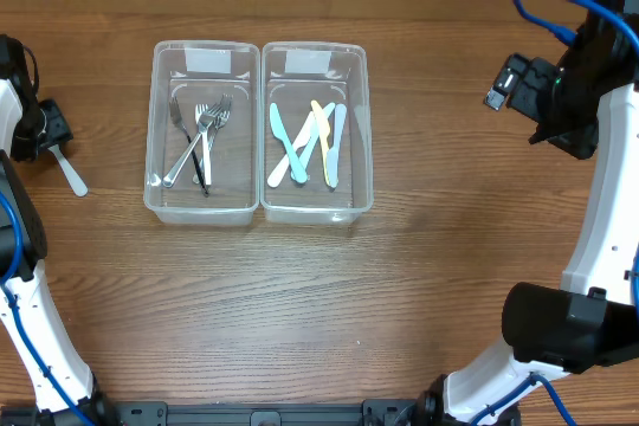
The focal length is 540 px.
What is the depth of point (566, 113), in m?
0.58
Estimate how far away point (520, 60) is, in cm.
64.0
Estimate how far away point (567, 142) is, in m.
0.62
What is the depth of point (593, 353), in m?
0.49
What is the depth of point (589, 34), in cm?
53.5
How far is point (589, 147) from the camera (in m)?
0.64
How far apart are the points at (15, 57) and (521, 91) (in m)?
0.69
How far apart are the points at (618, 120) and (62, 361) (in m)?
0.62
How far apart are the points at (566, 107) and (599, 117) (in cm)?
9.3
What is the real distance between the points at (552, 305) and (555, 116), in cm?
24.3
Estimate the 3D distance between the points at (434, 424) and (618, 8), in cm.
52.2
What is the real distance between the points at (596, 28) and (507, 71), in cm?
11.9
